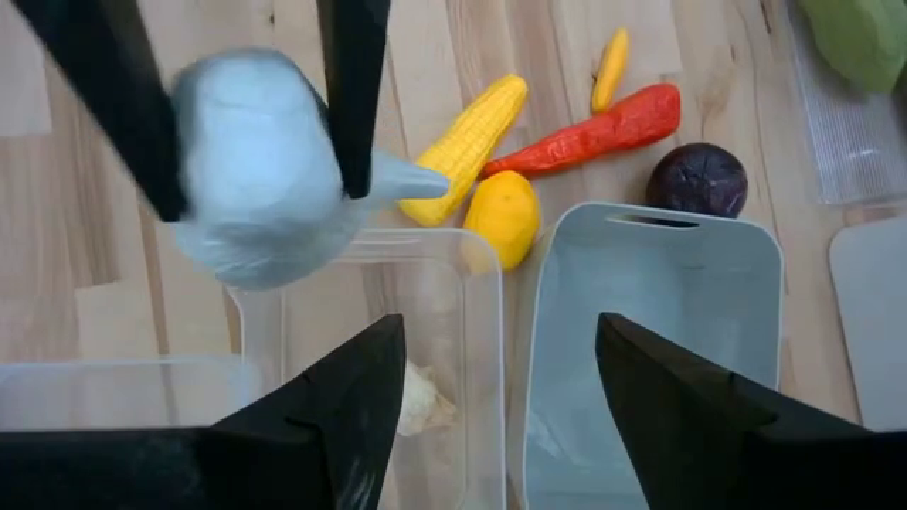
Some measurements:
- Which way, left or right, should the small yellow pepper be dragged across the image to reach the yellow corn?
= left
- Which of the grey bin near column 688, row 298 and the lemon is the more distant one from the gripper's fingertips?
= grey bin
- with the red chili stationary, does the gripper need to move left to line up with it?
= no
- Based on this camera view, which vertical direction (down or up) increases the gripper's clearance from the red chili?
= down
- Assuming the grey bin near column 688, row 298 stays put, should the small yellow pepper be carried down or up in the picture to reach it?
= down
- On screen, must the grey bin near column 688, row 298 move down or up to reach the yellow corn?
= up
